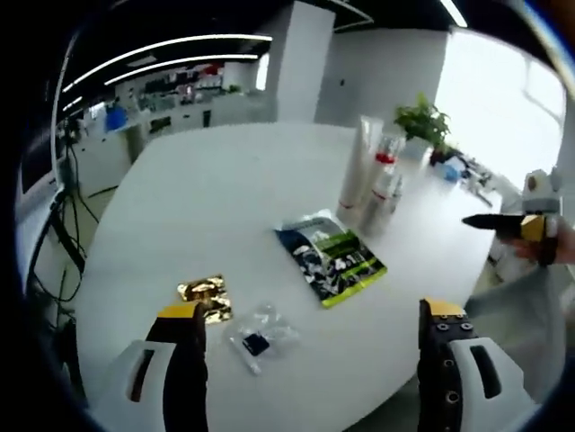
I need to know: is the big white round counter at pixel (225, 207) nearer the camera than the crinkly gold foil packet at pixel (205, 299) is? No
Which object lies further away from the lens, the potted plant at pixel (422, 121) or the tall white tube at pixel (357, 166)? potted plant
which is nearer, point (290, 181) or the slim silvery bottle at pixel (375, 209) slim silvery bottle at pixel (375, 209)
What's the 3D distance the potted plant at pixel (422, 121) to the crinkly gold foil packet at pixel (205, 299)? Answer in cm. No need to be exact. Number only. 113
